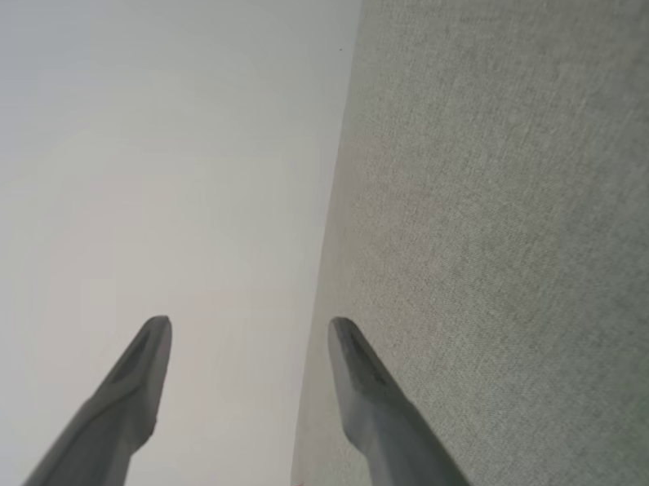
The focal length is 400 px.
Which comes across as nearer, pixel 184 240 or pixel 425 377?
pixel 425 377

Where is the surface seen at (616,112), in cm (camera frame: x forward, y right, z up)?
(12.9, 8.1, 3.7)

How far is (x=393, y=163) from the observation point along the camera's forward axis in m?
0.256

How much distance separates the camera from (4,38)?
437mm

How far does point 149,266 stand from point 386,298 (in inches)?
16.27

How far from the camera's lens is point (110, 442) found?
0.068m

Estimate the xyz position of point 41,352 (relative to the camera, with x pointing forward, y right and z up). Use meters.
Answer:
(0.548, -0.435, -0.170)

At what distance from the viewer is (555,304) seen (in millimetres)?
149

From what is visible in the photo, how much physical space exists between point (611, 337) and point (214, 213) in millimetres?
500

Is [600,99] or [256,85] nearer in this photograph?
[600,99]

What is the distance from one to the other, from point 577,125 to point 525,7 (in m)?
0.052

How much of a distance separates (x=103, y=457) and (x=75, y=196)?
546 mm

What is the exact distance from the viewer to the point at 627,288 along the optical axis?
12.6 centimetres

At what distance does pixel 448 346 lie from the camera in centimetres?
20.1

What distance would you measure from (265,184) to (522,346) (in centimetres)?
46.1

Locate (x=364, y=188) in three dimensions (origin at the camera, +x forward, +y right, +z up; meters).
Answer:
(0.300, 0.027, 0.038)

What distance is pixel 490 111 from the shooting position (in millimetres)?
178

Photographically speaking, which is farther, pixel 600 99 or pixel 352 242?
pixel 352 242

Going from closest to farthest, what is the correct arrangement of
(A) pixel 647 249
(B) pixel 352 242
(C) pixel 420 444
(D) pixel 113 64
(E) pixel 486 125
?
(C) pixel 420 444 → (A) pixel 647 249 → (E) pixel 486 125 → (B) pixel 352 242 → (D) pixel 113 64

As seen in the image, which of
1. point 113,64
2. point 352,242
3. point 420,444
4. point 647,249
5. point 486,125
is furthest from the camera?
point 113,64

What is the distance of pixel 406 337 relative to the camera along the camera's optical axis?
237 mm

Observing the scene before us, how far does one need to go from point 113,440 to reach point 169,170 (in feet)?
1.695

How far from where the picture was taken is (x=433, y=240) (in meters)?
0.213
